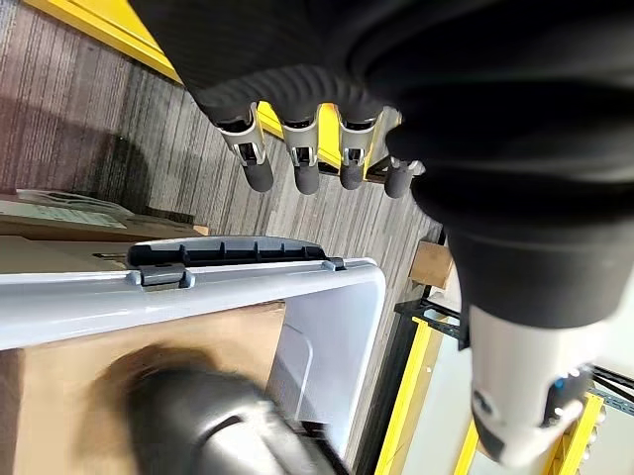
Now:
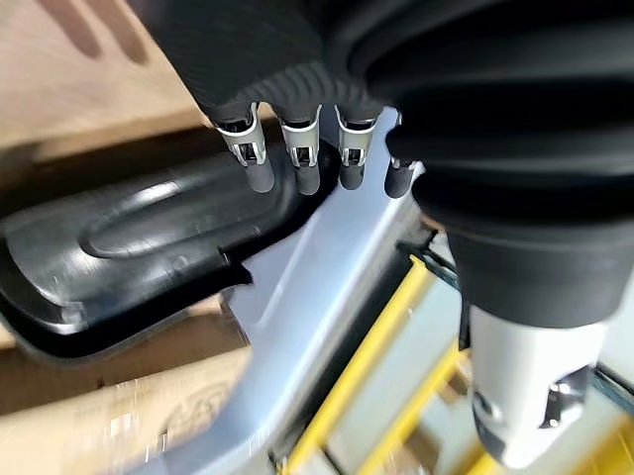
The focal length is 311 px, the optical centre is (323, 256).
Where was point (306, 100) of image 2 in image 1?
on the gripper
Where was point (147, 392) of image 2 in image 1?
out of view
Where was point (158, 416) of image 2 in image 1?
out of view
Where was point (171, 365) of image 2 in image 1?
out of view
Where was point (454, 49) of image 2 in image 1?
on the gripper
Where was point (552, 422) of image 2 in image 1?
on the gripper
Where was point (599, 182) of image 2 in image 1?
on the gripper
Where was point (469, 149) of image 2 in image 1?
on the gripper
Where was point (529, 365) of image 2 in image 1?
on the gripper
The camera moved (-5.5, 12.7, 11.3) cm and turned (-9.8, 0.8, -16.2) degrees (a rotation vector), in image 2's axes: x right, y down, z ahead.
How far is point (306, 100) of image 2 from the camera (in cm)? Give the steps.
Same point in image 1: it moves with the camera, so can't triangulate
Depth ≈ 8.4 cm
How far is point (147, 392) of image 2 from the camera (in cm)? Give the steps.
Same point in image 1: out of view, so can't triangulate
Depth ≈ 28.6 cm
